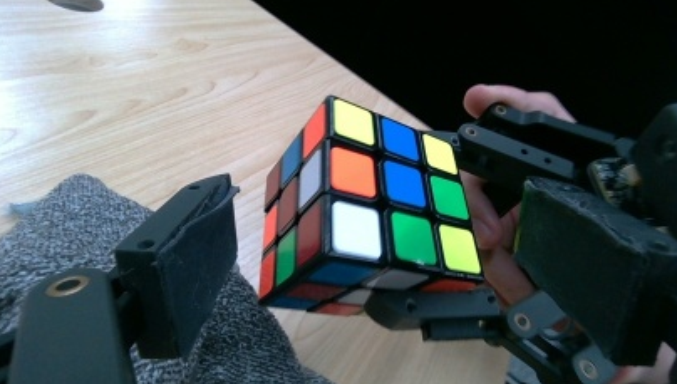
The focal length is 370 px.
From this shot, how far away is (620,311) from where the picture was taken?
6.5 cm

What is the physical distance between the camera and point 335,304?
0.124 meters

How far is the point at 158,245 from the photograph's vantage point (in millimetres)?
66

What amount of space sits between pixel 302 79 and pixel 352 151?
34.8 centimetres

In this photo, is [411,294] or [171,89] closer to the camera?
[411,294]

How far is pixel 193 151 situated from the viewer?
285 millimetres

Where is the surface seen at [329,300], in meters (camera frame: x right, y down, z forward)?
(-0.003, 0.036, 0.120)

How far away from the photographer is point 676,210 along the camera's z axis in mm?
115

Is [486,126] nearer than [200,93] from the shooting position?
Yes

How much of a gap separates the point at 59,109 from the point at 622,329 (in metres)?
0.330

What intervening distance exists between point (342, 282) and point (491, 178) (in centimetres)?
9.2

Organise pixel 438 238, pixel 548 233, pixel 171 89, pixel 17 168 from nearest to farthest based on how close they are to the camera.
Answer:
pixel 548 233 < pixel 438 238 < pixel 17 168 < pixel 171 89

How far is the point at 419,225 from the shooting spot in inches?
4.36

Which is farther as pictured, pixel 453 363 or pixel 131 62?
pixel 131 62

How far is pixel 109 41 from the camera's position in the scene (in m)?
0.340

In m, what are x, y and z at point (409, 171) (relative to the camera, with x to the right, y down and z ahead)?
(0.024, -0.007, 0.122)

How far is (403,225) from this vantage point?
108mm

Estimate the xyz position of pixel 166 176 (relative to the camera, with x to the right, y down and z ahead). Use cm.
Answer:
(-12.2, -1.1, 25.7)

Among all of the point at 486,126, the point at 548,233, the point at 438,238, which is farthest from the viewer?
the point at 486,126

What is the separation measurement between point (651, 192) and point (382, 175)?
95 millimetres

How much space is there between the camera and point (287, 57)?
1.514 ft

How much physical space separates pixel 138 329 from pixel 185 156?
22.8cm

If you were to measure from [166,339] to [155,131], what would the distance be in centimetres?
24.9
